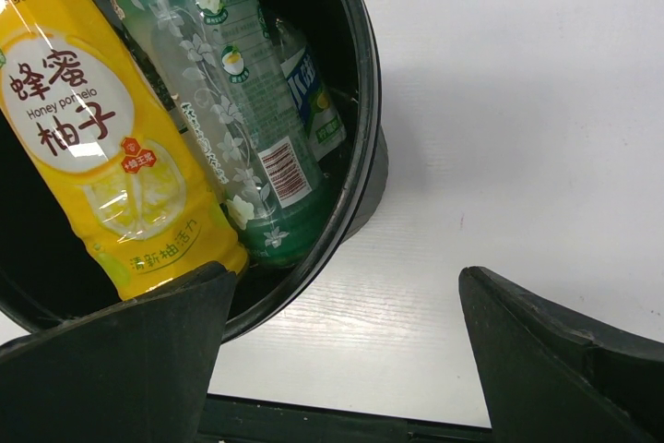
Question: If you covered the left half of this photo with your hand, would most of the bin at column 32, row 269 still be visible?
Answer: no

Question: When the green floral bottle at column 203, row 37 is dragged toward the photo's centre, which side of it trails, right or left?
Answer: left

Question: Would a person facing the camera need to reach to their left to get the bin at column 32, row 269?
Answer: no

